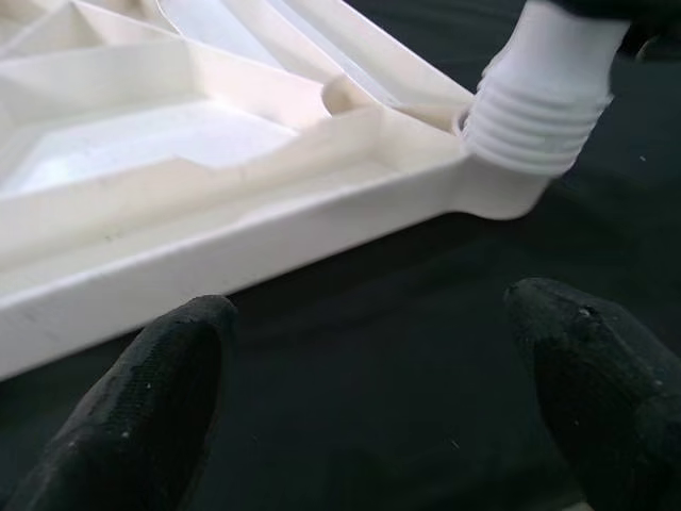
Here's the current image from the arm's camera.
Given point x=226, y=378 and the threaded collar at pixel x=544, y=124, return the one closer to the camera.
point x=226, y=378
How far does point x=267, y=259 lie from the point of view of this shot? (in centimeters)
approx. 16.3 centimeters
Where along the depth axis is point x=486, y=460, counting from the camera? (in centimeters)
approx. 13.8 centimeters
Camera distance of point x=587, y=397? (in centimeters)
approx. 7.0 centimeters
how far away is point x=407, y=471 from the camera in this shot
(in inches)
approx. 5.4 inches
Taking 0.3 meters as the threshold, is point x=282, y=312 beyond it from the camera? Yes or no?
no
